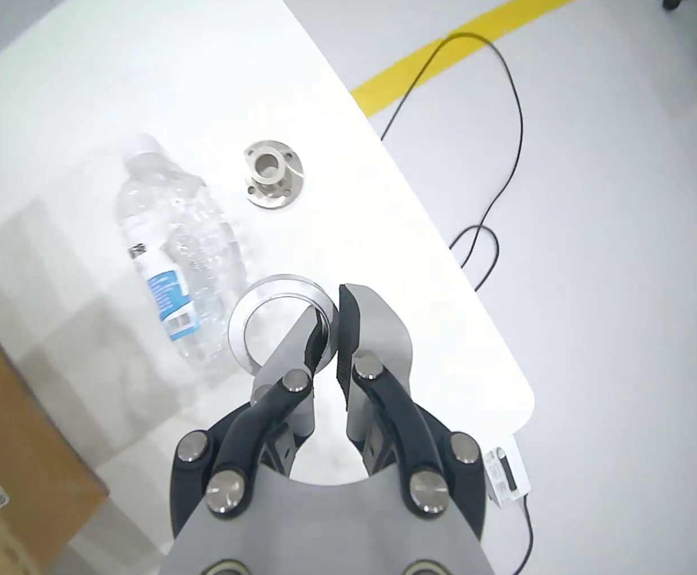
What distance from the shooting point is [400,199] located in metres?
0.253

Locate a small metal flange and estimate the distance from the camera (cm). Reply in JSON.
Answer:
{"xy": [274, 174], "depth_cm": 23.2}

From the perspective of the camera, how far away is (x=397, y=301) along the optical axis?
0.257m

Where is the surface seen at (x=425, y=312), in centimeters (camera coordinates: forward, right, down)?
(26.1, 7.1, 2.8)

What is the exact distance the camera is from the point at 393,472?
60 millimetres

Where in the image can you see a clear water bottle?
(172, 248)

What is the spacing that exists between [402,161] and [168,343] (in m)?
0.851

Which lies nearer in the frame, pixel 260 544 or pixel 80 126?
pixel 260 544

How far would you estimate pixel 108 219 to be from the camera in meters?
0.223

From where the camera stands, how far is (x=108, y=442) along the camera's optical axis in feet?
0.768

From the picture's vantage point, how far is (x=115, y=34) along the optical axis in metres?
0.217

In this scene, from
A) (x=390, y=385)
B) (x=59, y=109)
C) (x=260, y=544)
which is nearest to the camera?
(x=260, y=544)

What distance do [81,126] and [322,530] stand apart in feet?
1.111

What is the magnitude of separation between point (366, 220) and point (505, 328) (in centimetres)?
85.3

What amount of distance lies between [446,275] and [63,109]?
37.5 centimetres

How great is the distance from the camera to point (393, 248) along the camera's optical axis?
255 mm

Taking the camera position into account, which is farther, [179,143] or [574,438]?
[574,438]

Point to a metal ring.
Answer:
(274, 288)

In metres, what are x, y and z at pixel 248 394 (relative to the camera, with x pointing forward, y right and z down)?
(0.247, -0.093, 0.102)

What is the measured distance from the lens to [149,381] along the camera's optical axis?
23.6 centimetres
